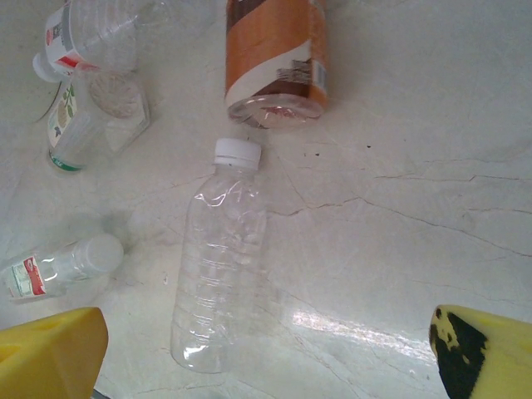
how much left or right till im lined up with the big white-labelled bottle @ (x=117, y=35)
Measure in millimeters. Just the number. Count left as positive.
+116
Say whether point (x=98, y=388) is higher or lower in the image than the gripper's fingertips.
lower
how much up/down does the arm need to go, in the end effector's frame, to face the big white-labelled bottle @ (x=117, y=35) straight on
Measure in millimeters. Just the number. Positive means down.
-77
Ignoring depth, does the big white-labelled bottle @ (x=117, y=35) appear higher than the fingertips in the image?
yes
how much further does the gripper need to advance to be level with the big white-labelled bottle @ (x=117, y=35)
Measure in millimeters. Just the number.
217
